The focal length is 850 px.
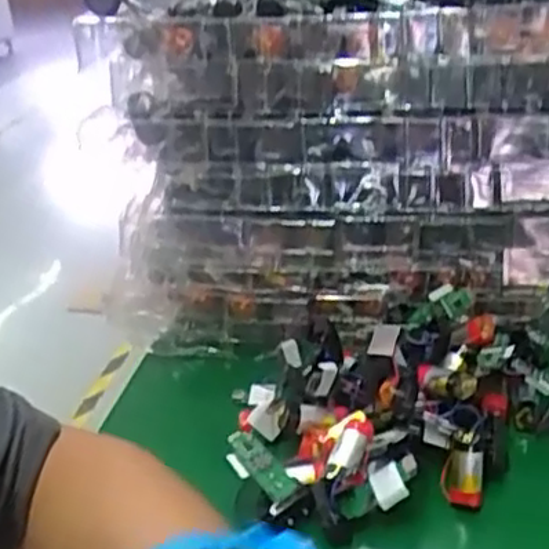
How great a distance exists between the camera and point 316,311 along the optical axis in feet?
1.812

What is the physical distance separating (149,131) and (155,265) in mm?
93

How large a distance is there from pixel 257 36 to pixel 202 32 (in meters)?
0.033

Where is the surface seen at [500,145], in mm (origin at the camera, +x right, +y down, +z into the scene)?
(133, -76, 489)

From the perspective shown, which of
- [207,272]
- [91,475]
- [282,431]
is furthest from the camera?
[207,272]

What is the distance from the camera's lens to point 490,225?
1.636 ft

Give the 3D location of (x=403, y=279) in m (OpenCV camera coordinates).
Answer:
(0.082, 0.003, 0.537)

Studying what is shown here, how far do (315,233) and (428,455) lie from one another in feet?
0.505

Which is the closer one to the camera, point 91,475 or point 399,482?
point 91,475

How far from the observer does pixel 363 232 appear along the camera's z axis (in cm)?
51.5

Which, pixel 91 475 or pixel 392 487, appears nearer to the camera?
pixel 91 475

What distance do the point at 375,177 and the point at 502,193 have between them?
0.260 ft

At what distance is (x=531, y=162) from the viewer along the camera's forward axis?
1.618 ft

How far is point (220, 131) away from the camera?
509 millimetres

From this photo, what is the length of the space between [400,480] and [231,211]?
0.197 m

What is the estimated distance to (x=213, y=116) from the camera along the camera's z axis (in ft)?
1.670

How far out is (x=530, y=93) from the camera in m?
0.488

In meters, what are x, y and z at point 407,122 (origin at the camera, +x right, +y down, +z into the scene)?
(0.075, -0.086, 0.472)

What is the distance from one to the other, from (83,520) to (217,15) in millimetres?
315

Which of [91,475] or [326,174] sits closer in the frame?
[91,475]

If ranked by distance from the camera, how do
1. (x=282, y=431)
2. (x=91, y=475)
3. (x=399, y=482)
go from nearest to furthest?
1. (x=91, y=475)
2. (x=399, y=482)
3. (x=282, y=431)

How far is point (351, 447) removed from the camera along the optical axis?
0.425 metres

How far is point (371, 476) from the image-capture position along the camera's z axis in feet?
1.375
